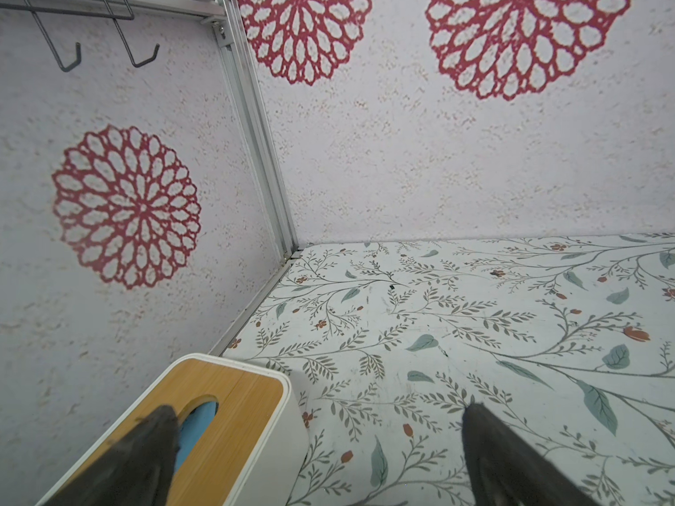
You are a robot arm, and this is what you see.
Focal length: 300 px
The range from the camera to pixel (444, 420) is 9 inches.
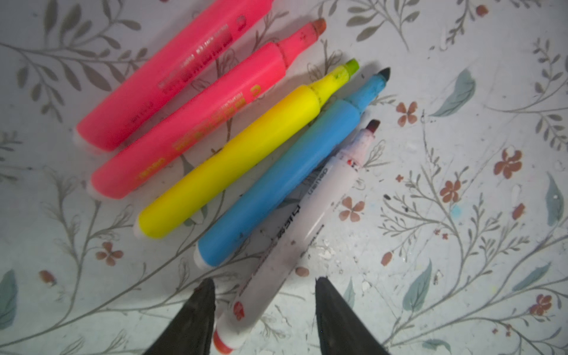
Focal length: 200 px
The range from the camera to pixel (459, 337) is 5 inches.
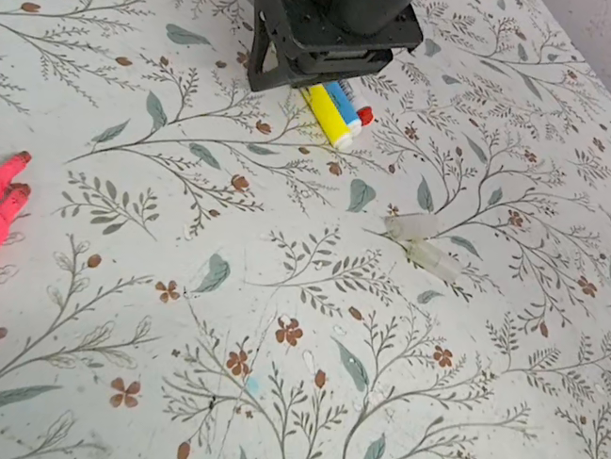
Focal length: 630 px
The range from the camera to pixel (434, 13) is 25 inches.
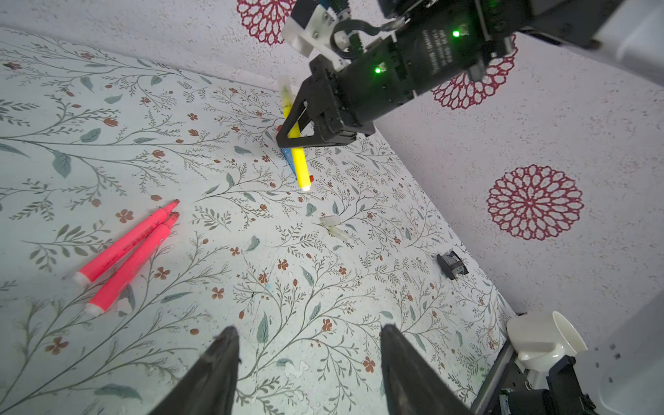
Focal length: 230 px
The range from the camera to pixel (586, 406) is 11 inches.
